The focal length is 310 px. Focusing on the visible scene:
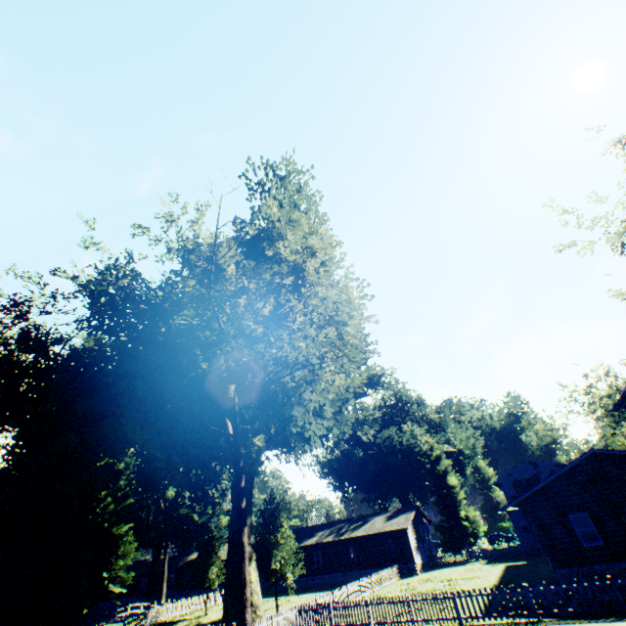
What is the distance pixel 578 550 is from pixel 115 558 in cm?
5197

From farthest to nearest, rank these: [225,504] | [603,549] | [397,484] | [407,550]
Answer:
[225,504] → [397,484] → [407,550] → [603,549]

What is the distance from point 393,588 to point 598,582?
20814mm

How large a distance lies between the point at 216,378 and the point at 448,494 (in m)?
43.2

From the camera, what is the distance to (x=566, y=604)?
14.4m

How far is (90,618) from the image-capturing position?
141 feet

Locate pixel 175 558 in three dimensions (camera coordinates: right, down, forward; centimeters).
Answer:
(-2884, 5163, 6569)

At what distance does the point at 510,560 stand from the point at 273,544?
93.3 ft

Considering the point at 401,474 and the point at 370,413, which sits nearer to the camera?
the point at 370,413

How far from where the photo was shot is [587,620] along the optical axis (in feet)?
44.4

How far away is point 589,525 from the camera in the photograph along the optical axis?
32219 mm

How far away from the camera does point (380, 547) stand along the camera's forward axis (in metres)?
37.8

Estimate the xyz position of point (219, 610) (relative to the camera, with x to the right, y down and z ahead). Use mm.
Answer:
(-9942, 31699, 33312)

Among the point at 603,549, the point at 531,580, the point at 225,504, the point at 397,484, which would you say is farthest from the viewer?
the point at 225,504

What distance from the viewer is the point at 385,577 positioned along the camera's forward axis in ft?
104

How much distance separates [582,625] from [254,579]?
21.3m

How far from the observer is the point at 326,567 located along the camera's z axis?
3972 centimetres

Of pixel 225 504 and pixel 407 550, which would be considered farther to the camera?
pixel 225 504

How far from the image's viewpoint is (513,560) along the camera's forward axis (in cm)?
3356

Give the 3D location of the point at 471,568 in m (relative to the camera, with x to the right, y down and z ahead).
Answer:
(16.66, 26.81, 32.81)

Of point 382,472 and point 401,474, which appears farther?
point 382,472

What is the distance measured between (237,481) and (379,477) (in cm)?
4726

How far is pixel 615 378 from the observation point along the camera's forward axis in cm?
4988
